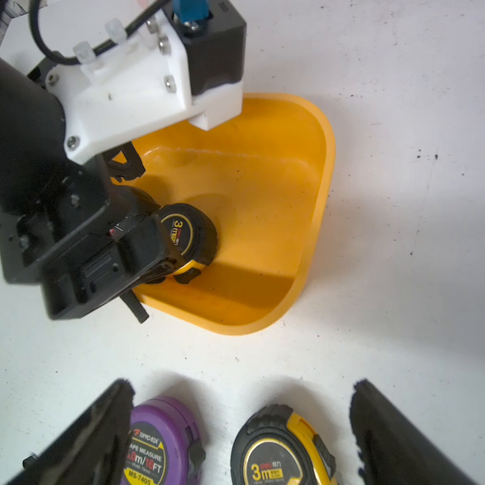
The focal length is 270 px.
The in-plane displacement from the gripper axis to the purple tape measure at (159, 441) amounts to 5.7 centimetres to the left and 12.3 centimetres down.
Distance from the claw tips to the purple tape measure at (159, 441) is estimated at 14.6 centimetres.
